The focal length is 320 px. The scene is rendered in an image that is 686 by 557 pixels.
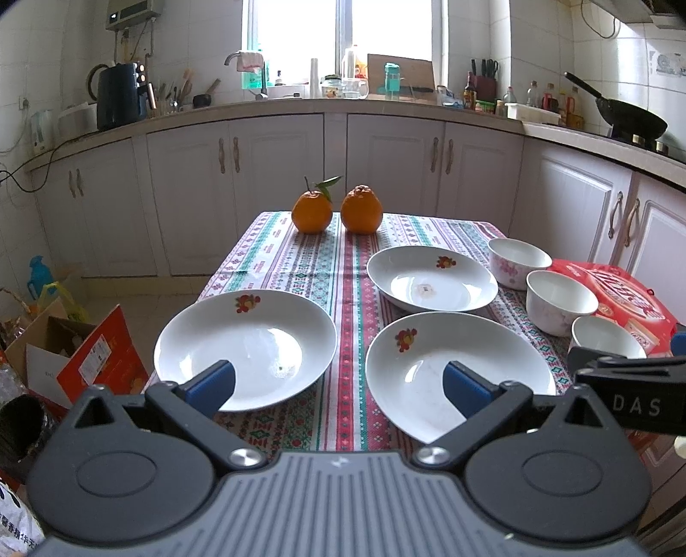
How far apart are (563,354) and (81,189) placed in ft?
5.909

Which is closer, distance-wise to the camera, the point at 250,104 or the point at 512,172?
the point at 250,104

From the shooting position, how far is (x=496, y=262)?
43.9cm

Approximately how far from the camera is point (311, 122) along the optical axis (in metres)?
1.075

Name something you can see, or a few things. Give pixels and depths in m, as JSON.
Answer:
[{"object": "patterned tablecloth", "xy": [343, 274], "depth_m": 0.470}]

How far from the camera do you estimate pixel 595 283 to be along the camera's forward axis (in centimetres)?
48.8

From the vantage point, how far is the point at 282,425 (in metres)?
0.246

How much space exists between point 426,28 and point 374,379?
191.8 centimetres

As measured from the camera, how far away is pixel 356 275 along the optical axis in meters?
0.472

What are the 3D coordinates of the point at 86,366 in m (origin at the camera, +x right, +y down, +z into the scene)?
(-0.632, 0.196, 0.594)

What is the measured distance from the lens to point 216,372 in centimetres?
12.2

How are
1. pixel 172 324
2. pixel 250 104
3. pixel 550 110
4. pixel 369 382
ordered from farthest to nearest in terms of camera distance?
pixel 550 110 → pixel 250 104 → pixel 172 324 → pixel 369 382

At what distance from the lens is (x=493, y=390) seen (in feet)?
0.319

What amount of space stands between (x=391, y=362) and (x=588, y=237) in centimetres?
91.0

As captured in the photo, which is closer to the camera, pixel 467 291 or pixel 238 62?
pixel 467 291

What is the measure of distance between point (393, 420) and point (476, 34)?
76.78 inches

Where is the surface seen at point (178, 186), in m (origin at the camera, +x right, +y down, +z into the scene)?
(-0.675, -0.423, 1.163)

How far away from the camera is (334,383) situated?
0.291m
